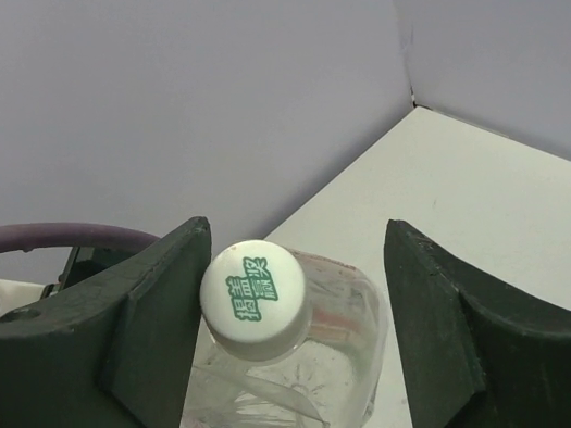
the small white bottle cap located at (252, 287) width (millimetres): 26
the small white bottle cap located at (252, 287) depth estimate (millimetres): 119
